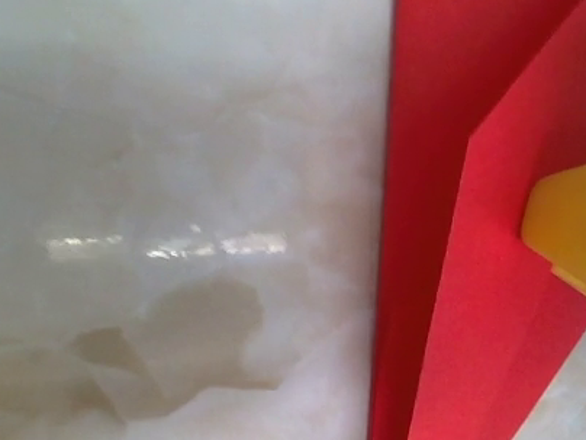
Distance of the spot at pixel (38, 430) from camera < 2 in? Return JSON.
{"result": false}
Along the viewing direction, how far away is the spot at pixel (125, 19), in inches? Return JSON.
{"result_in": 4.3}
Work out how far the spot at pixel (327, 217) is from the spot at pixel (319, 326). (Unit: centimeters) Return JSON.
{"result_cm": 2.5}
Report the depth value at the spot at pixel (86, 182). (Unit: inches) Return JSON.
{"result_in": 4.2}
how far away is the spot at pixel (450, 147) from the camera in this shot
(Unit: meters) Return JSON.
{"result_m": 0.149}
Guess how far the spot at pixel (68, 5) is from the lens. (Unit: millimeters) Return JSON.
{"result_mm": 104}
